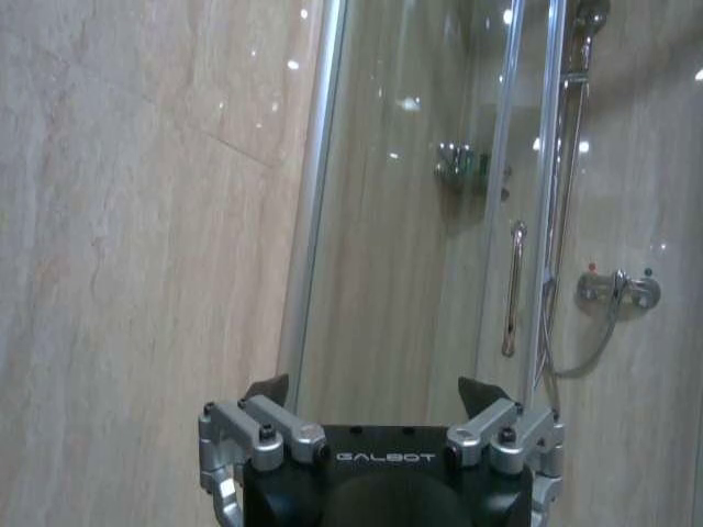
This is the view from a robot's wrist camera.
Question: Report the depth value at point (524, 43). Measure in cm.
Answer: around 56.7 cm

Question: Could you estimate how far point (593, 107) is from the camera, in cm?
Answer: around 117.1 cm

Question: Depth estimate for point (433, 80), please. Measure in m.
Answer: around 0.601 m

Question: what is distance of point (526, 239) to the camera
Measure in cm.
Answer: around 54.8 cm

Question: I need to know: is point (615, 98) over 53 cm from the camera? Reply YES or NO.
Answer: YES

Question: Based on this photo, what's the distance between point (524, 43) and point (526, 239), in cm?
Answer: around 23.7 cm

